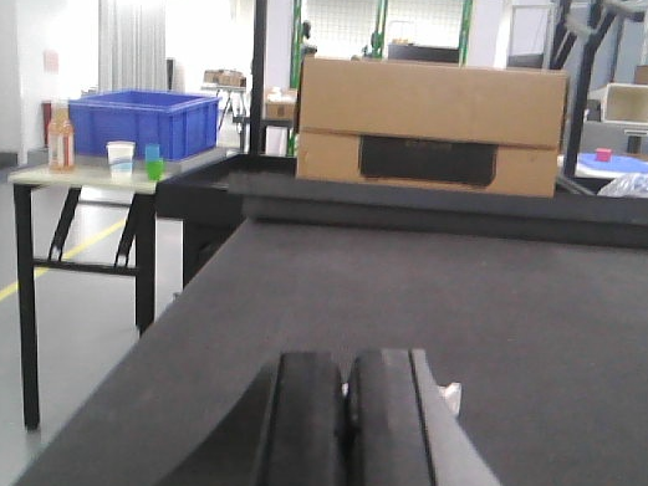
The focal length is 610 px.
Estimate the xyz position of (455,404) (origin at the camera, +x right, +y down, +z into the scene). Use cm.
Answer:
(10.8, 13.2, 51.2)

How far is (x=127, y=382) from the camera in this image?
0.563 m

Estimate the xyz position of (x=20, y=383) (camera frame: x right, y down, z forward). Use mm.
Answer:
(-982, 454, 2052)

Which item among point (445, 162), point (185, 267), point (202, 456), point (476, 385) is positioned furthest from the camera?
point (185, 267)

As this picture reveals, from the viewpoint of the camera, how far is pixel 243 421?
3.76 inches

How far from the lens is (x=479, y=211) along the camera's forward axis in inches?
42.83

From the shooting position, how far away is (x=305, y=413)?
0.312 ft

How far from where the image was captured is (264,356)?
613 mm

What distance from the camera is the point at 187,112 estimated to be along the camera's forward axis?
1810mm

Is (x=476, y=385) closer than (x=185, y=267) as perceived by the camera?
Yes

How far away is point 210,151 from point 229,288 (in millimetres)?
1306

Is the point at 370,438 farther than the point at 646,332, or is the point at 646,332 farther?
the point at 646,332

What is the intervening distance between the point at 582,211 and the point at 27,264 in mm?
1400

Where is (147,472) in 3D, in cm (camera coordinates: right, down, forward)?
(-12.2, 15.9, 44.1)

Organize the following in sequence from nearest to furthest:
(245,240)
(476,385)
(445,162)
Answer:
(476,385) → (245,240) → (445,162)

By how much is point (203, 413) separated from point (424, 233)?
0.666m

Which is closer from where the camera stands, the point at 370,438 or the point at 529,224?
the point at 370,438

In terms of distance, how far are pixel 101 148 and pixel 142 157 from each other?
121mm

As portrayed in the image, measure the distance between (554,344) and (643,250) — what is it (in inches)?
19.59

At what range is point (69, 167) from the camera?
1.692 meters

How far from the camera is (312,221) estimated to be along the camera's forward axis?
1.122 m

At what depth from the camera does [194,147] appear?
188.3cm

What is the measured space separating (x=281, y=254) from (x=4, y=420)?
1.357 meters
